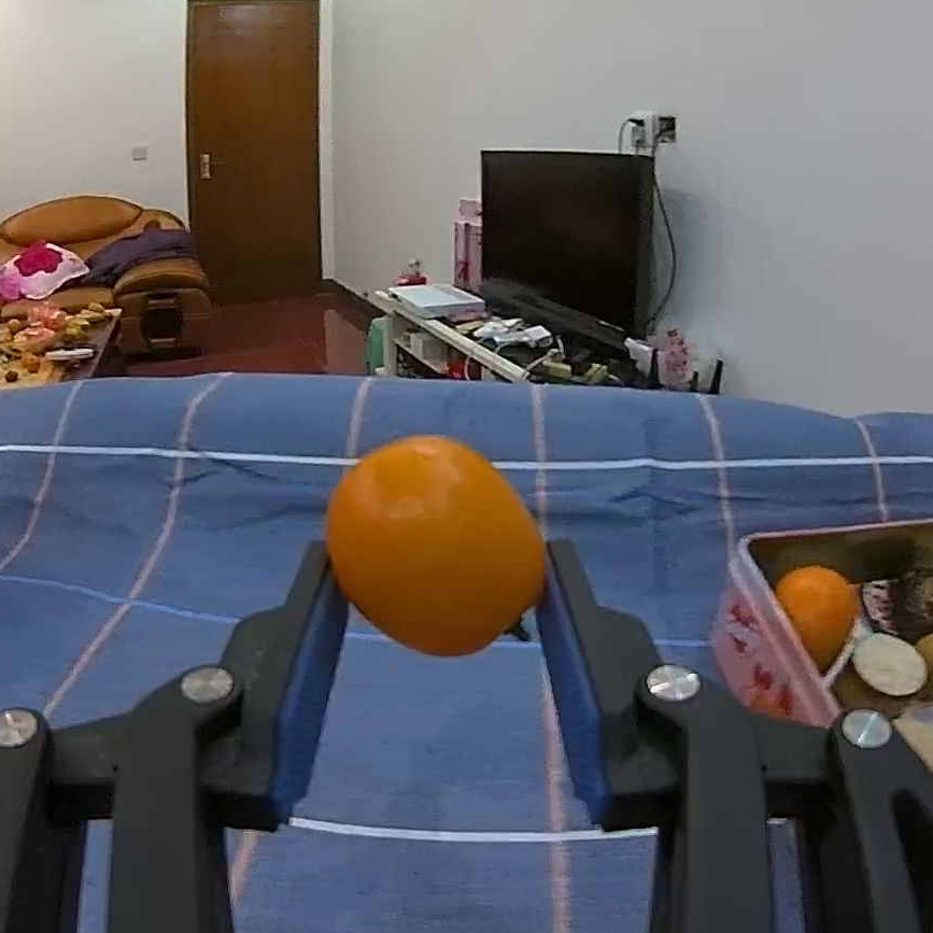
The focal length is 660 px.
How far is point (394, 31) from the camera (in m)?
2.994
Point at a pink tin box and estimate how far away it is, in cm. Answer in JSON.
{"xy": [772, 675], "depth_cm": 18.2}
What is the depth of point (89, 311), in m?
2.091
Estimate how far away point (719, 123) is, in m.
1.352
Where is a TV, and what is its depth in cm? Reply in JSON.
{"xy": [568, 223], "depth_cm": 171.9}
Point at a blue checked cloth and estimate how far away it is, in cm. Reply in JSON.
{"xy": [443, 899], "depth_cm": 14.2}
